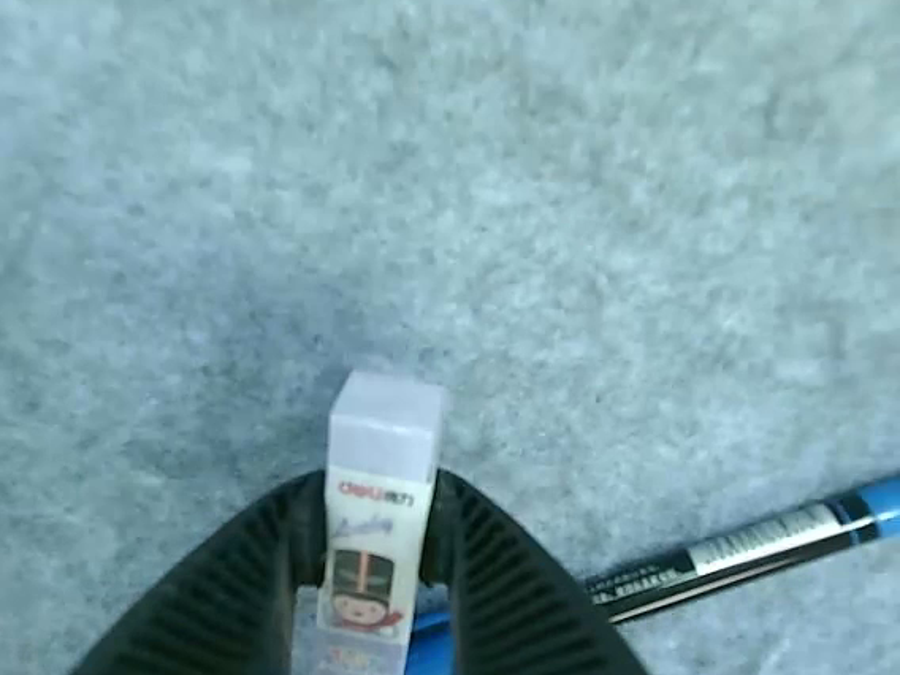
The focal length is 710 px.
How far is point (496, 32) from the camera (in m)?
0.11
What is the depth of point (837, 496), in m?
0.14
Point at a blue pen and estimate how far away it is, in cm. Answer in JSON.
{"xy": [774, 537], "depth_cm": 14.2}
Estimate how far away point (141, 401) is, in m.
0.14
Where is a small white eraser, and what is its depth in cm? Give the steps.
Position in the image: (382, 439)
Opposite edges: (328, 532), (422, 546)
Size in pixels = √((422 − 328)² + (546 − 532)²) = 95 px
Actual size ≈ 1.6 cm
Depth = focal length × actual size ÷ size in pixels = 710 × 1.6 ÷ 95 = 12.0 cm
